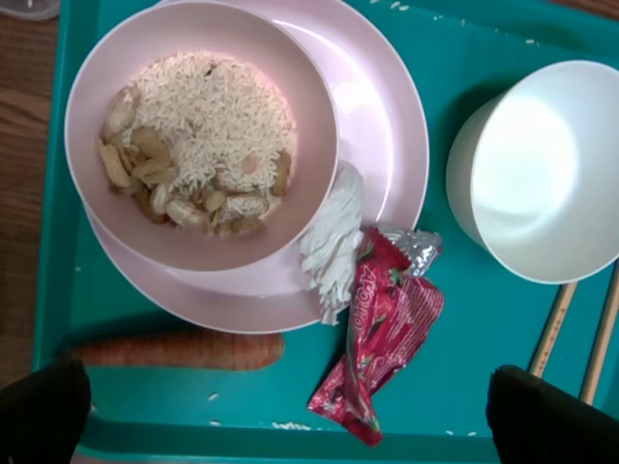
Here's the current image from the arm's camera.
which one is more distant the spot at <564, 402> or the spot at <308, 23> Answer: Depth comparison of the spot at <564, 402> and the spot at <308, 23>: the farther is the spot at <308, 23>.
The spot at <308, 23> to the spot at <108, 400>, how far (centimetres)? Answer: The spot at <308, 23> and the spot at <108, 400> are 24.7 cm apart.
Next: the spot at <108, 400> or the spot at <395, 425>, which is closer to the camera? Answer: Checking the spot at <108, 400> against the spot at <395, 425>, the one with less depth is the spot at <108, 400>.
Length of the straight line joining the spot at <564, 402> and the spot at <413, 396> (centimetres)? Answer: A string stretched from the spot at <564, 402> to the spot at <413, 396> would measure 23.6 cm.
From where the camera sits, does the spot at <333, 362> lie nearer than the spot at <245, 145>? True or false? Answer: False
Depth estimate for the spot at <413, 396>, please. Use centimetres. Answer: The picture puts the spot at <413, 396> at a depth of 29.4 cm.
